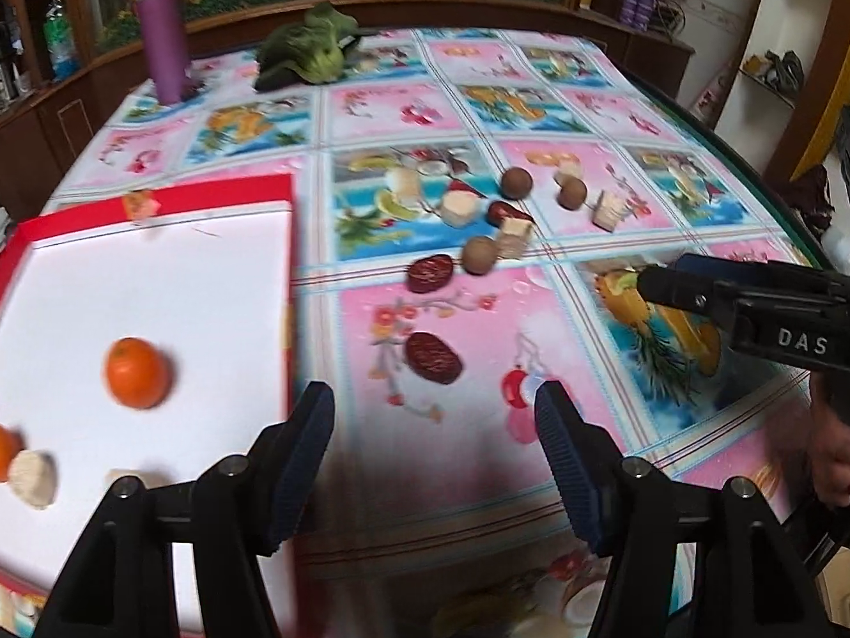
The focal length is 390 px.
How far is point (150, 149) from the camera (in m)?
0.308
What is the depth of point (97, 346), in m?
0.160
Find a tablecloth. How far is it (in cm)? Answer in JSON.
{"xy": [596, 124], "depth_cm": 37.9}
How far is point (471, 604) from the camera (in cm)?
11.3
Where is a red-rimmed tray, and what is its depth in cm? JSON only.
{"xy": [148, 202], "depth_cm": 20.8}
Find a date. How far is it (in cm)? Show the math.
Location: (434, 358)
Edge pixels: (406, 339), (457, 378)
Size in the image = √((457 - 406)² + (378 - 339)²) = 64 px
Physical size ≈ 2.9 cm
Distance = focal length · physical size / size in the image = 390 · 2.9 / 64 = 17.7 cm
